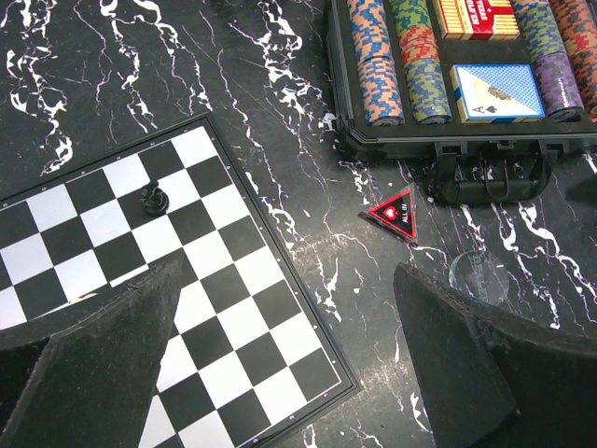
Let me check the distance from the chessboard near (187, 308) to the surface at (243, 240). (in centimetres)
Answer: About 8.1 centimetres.
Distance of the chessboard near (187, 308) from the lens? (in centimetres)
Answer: About 32.9 centimetres.
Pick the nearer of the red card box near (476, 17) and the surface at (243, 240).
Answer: The surface at (243, 240).
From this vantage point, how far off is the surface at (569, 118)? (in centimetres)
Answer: About 40.4 centimetres.
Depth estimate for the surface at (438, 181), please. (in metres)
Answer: About 0.392 metres.
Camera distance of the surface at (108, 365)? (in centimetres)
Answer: About 9.0 centimetres.
